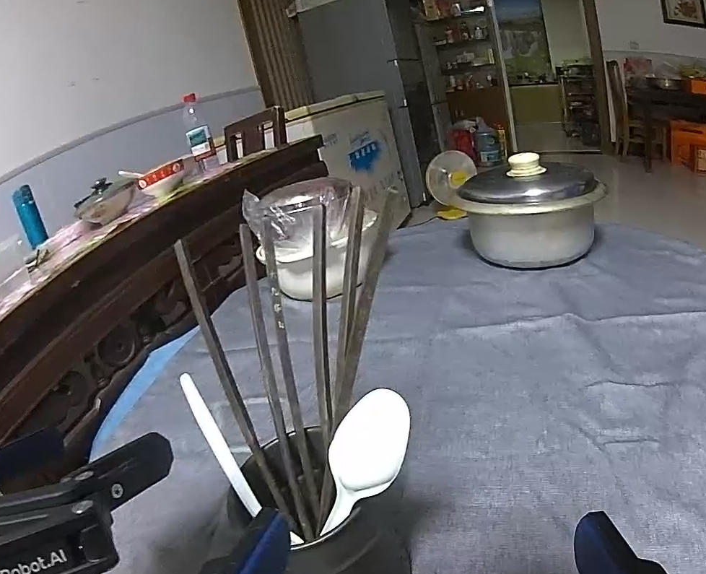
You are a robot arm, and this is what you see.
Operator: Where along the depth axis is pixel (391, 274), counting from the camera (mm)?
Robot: 653 mm
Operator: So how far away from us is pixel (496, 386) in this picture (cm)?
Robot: 37.3 cm
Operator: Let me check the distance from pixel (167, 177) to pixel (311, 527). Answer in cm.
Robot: 85.9 cm
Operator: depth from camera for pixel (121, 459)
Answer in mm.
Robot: 160 mm
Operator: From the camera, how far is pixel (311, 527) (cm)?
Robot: 22.4 cm
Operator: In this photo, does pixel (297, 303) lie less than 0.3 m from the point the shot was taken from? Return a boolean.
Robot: False
